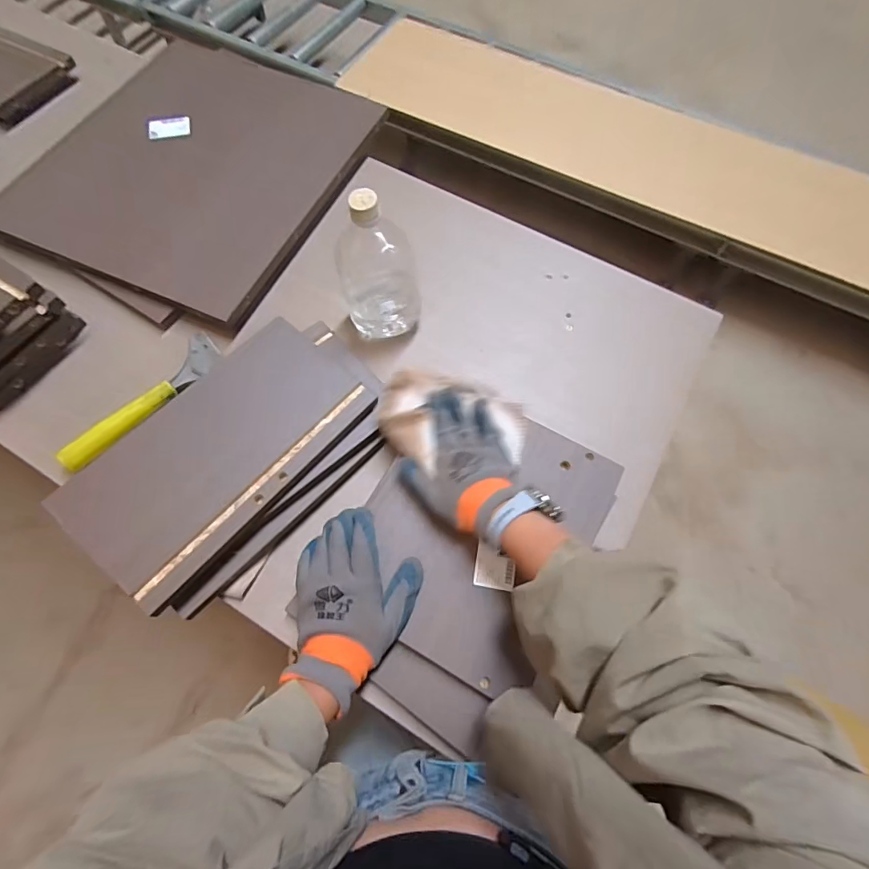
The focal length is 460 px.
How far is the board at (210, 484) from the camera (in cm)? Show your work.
Opposite edges: (97, 565), (325, 346)
True size ≈ 33.5 cm
Size in pixels = sqrt((325 - 97)^2 + (565 - 346)^2) = 316 px
Depth = focal length * true size / size in pixels = 460 * 33.5 / 316 = 48.8 cm
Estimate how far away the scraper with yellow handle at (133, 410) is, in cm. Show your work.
Opposite edges: (63, 470), (213, 343)
True size ≈ 23.5 cm
Size in pixels = sqrt((213 - 63)^2 + (470 - 343)^2) = 197 px
Depth = focal length * true size / size in pixels = 460 * 23.5 / 197 = 54.9 cm
